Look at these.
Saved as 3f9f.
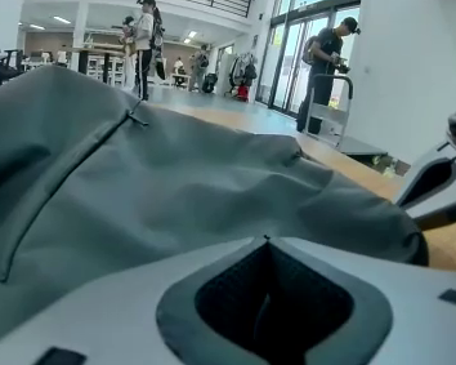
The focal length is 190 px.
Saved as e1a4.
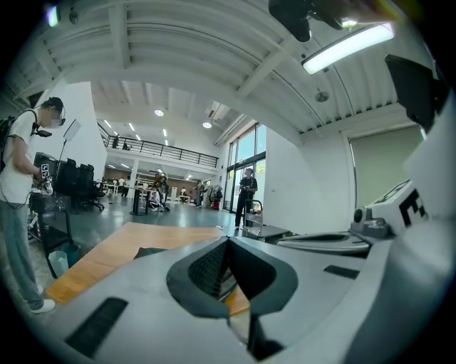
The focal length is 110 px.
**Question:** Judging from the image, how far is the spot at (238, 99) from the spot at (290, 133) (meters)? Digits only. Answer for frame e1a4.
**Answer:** 1.49

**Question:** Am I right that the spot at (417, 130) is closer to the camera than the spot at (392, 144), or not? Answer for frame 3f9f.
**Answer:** Yes.

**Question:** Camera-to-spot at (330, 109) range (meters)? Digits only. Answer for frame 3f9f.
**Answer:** 1.61

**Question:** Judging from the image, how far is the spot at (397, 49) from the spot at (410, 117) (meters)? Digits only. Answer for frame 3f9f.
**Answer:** 0.95

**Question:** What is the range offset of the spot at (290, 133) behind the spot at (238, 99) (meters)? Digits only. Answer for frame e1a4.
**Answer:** 0.65

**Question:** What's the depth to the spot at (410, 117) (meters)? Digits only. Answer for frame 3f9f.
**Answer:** 1.64

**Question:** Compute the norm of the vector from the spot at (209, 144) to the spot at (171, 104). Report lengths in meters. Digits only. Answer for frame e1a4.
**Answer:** 3.39

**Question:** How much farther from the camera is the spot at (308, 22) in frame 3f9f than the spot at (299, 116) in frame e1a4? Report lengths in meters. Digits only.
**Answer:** 1.33

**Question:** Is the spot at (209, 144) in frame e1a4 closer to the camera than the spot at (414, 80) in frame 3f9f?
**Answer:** No.

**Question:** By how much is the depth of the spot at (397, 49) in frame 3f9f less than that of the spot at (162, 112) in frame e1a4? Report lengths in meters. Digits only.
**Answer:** 3.37

